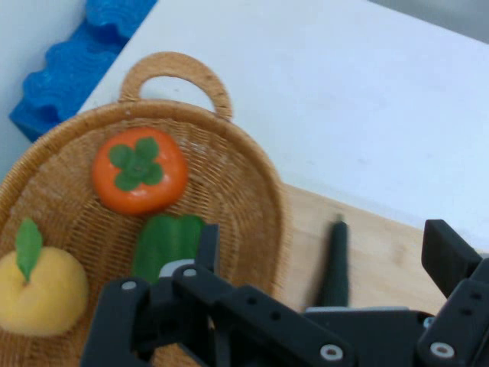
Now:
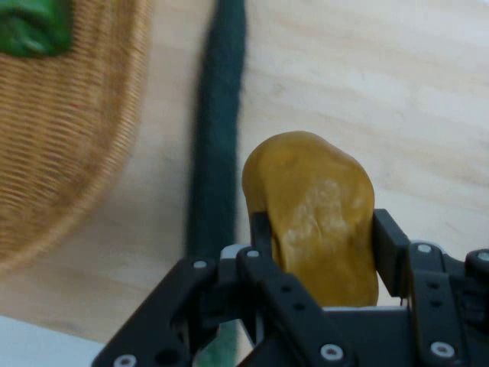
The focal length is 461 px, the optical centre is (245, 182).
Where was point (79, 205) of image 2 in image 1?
out of view
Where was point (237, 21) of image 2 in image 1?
[340, 286]
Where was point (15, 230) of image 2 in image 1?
out of view
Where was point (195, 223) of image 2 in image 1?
out of view
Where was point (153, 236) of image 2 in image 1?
out of view
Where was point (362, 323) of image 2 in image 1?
on the gripper
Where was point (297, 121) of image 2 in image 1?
out of view
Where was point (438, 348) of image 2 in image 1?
on the gripper
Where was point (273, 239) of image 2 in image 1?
out of view
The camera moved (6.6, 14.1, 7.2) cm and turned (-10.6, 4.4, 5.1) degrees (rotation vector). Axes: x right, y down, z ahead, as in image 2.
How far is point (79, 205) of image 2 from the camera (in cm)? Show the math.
Match in image 1: out of view, so can't triangulate
Depth: about 28.2 cm
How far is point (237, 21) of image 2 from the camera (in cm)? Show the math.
Match in image 1: (340, 286)
Lens distortion: small
Corrected for the turn = (340, 286) rotated by (10.6, -4.4, -5.1) degrees = (307, 191)
Parallax in y = 191 - 21 = 170 px
Pixels from centre = 191 - 182 = 9 px
Depth = (focal length * move down - pixels from centre * move ahead) / parallax = (461 * 14.1 - 9 * 7.2) / 170 = (6500.1 - 64.8) / 170 = 6435.3 / 170 = 37.9 cm
